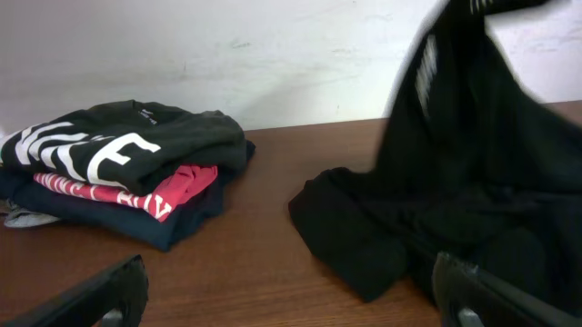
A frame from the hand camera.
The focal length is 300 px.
**Question:** Tell me whether the jaws would still fall short of the black fabric located at (124, 219) once pushed 9 cm along their axis. Answer yes or no.
**Answer:** yes

**Question:** Estimate how far the black fabric located at (124, 219) sits to the left or right of the gripper tips.
**Answer:** To be in line with the black fabric located at (124, 219), the fingertips should slide 19.0 cm to the left.

